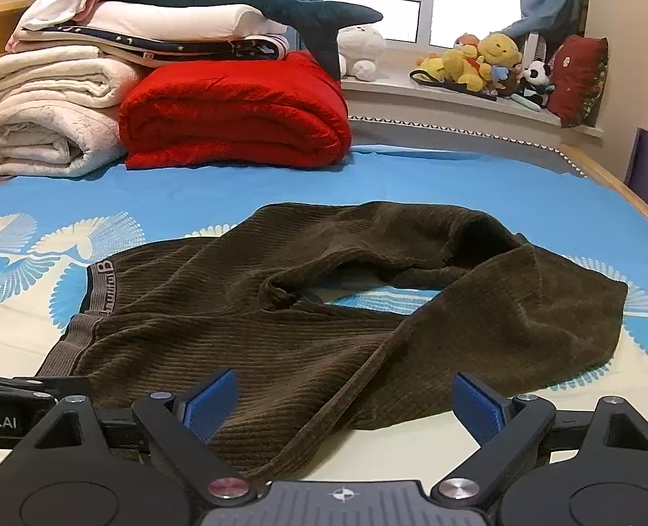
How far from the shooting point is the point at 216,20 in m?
0.799

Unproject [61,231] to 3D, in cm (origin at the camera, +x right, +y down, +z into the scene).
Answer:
(-53.2, -7.1, 66.3)

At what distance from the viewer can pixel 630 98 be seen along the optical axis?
3.421 feet

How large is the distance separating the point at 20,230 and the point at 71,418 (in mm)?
860

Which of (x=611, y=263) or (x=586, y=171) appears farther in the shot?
(x=586, y=171)

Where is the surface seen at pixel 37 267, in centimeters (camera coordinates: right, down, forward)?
(-51.2, -0.1, 56.2)

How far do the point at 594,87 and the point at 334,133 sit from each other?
1033mm

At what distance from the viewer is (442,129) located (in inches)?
50.59

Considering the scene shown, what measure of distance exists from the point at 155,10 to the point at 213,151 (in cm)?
45.9

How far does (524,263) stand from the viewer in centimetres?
47.3

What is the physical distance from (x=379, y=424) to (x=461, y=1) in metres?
2.195

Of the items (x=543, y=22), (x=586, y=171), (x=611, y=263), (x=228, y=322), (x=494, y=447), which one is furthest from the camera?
(x=543, y=22)

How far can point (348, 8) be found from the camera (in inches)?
32.64

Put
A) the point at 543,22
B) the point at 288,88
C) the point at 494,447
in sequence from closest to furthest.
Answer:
the point at 494,447 < the point at 288,88 < the point at 543,22

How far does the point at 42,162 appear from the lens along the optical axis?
0.908 m

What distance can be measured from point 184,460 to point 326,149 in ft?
2.871

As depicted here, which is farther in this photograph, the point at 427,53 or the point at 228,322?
the point at 427,53

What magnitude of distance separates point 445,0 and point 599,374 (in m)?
2.088

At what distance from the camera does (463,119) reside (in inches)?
50.25

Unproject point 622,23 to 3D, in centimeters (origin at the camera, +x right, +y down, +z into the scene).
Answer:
(108.2, -92.8, 92.6)

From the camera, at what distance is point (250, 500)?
0.054 metres

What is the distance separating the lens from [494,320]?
16.82 inches

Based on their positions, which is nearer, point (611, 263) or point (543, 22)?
point (611, 263)
